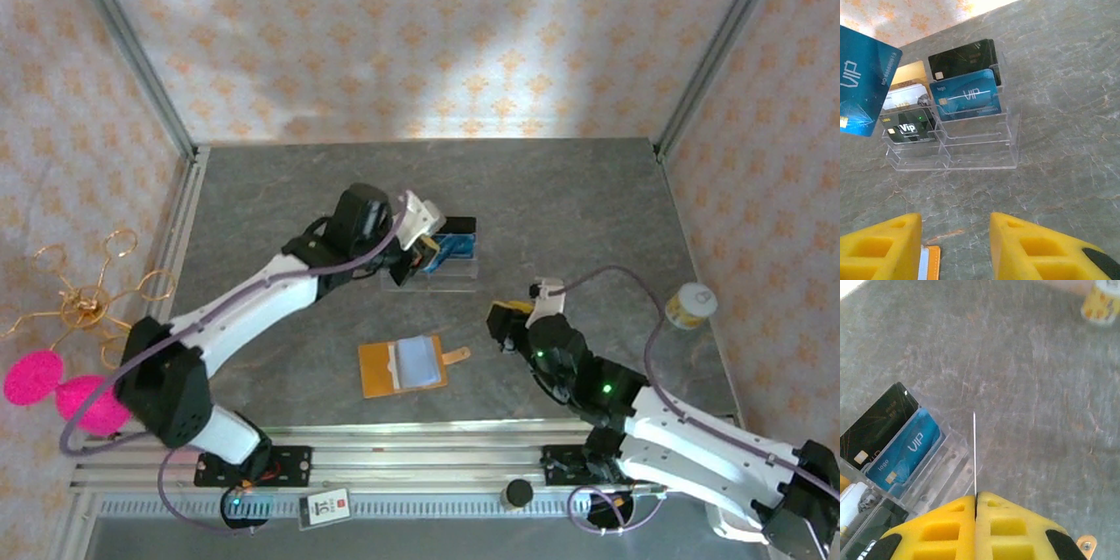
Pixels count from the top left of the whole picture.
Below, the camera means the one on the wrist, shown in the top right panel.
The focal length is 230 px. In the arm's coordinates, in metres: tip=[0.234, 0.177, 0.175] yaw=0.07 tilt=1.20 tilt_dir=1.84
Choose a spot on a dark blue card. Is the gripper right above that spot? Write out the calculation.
Dark blue card: pixel (851, 79)
Going straight down, the gripper lands at: (1040, 279)
Gap right in the picture ≈ -0.070 m
Gap up in the picture ≈ 0.107 m
Picture right, in the arm's axes = (cos(yaw), sin(yaw)) = (cos(0.07), sin(0.07)) = (0.998, 0.070)
Picture up, in the arm's axes = (-sin(yaw), cos(yaw)) = (-0.070, 0.998)
Move = gap right × picture right + gap up × picture up = -0.070 × (0.998, 0.070) + 0.107 × (-0.070, 0.998) = (-0.077, 0.102) m
New position = tip + move = (0.234, 0.177) + (-0.077, 0.102) = (0.157, 0.279) m
Distance to move = √((-0.077)² + 0.102²) = 0.128 m
Lined up (within 0.02 m)? 0.128 ≥ 0.02, so no
